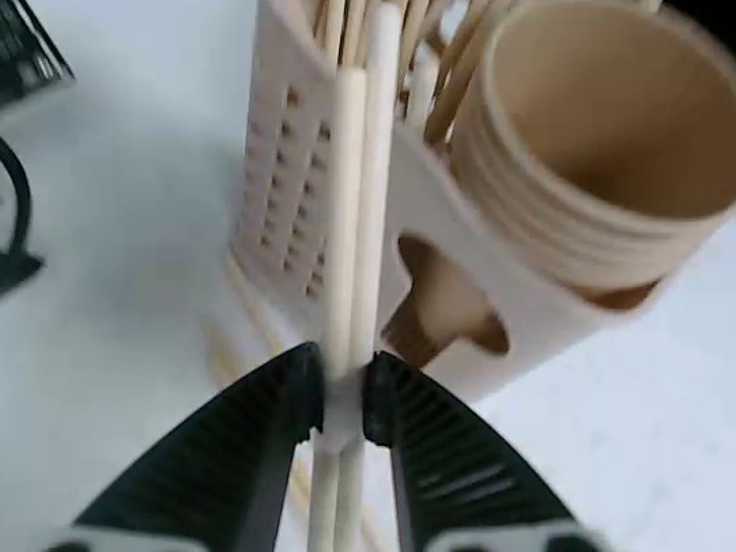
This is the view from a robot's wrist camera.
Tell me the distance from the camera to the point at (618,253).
About 15.1 cm.
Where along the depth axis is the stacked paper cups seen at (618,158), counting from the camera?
About 20.8 cm.
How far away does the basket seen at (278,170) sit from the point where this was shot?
About 23.5 cm.
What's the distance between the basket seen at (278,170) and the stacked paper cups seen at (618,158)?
About 12.2 cm.
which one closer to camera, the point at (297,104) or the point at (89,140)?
The point at (297,104).
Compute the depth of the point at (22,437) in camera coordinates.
About 26.9 cm.
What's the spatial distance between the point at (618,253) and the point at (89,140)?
About 28.8 cm.
